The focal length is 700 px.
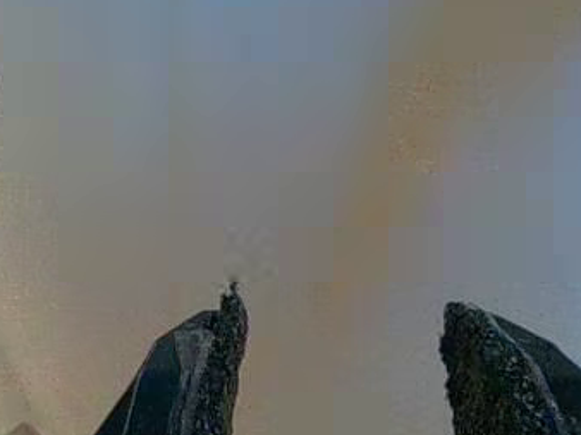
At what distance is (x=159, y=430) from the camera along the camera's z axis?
0.078 metres

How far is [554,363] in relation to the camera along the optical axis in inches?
3.44

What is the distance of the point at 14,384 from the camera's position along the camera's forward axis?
0.833m

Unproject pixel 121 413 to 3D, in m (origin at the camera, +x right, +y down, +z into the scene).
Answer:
(-0.020, 0.023, 0.081)

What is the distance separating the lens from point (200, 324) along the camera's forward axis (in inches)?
3.78

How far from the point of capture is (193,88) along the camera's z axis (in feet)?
0.973

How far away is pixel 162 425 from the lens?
78 millimetres

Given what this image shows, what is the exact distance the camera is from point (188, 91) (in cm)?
30.0

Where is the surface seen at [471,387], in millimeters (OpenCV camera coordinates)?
(26, 25, 100)

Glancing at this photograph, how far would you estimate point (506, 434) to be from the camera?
85 millimetres

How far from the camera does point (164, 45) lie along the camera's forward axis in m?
0.301
